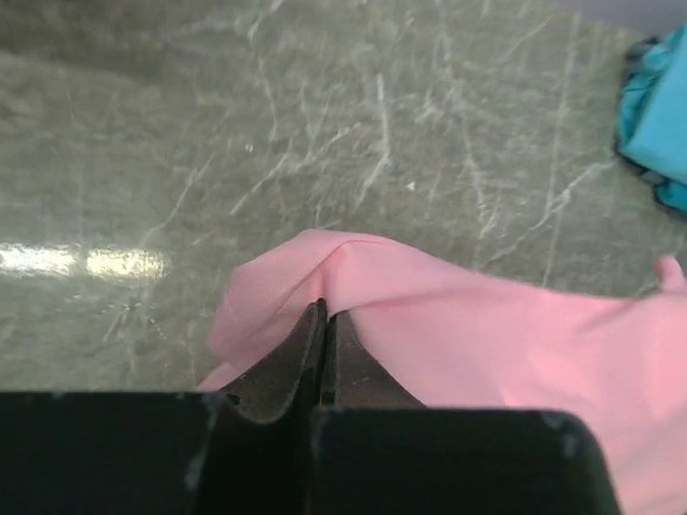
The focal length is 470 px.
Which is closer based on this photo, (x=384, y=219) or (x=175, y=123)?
(x=175, y=123)

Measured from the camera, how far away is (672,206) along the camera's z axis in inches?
25.38

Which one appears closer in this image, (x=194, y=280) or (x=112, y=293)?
(x=112, y=293)

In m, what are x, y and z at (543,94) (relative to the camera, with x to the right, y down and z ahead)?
(0.260, -0.211, 0.602)

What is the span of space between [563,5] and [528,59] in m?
0.118

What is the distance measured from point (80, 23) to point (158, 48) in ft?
0.205

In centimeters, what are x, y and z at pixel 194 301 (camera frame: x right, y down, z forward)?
(-12.9, 3.8, 40.7)

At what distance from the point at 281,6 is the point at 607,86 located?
1.562 ft

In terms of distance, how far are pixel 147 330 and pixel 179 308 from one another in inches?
1.21

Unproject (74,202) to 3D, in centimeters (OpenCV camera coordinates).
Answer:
(-21.8, -4.5, 38.0)

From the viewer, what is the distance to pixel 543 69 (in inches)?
23.92

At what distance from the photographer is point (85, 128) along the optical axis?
0.389m

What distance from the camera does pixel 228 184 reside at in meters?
0.431

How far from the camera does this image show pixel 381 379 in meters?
0.087

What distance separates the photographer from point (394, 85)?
1.686 feet

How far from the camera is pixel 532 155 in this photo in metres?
0.583

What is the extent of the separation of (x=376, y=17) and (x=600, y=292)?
44.1 cm

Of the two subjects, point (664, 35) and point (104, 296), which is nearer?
point (104, 296)

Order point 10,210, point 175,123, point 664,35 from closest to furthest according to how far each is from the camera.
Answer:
point 10,210, point 175,123, point 664,35

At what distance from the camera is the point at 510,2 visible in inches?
23.57

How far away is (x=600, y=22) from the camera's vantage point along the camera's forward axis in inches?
26.20

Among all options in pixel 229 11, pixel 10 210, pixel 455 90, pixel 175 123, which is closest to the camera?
pixel 10 210

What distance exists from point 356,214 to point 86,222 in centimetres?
24.3
